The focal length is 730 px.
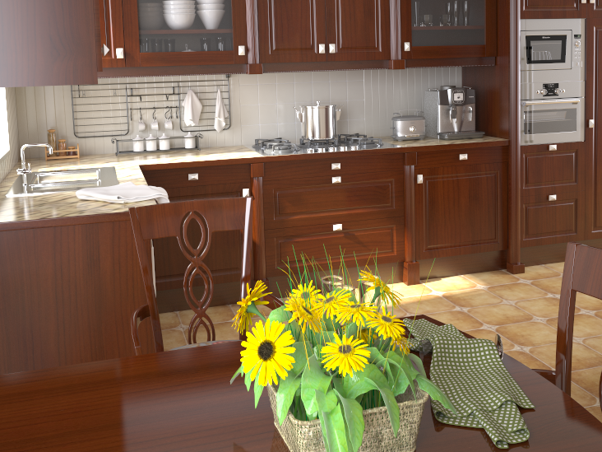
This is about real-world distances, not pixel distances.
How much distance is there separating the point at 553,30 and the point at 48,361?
3366mm

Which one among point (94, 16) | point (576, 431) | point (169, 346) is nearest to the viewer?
point (576, 431)

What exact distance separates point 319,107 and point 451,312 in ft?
4.44

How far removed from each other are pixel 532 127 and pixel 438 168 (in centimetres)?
67

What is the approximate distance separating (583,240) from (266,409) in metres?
3.90

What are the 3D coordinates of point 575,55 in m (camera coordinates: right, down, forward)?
(1.69, -1.04, 4.35)

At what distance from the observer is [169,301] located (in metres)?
3.99

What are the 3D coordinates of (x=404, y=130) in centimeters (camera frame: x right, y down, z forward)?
(63, -58, 438)

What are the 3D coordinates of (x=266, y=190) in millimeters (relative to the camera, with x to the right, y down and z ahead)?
(-186, -194, 3981)

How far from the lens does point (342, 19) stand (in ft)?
13.2

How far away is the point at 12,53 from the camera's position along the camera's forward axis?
237 cm

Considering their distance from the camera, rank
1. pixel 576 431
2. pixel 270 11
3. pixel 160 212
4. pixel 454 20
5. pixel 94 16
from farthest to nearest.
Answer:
1. pixel 454 20
2. pixel 270 11
3. pixel 94 16
4. pixel 160 212
5. pixel 576 431

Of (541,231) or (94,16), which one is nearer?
(94,16)

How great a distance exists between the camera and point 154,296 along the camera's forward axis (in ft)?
6.46

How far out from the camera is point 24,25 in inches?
93.0

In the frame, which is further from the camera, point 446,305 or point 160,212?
point 446,305

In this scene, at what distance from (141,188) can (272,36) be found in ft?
4.78

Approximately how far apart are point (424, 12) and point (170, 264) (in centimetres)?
204

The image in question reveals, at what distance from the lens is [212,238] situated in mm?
3955

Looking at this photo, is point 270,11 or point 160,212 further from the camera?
point 270,11

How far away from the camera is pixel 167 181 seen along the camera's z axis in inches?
151

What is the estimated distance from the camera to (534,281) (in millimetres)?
4260

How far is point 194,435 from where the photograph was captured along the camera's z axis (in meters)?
1.15
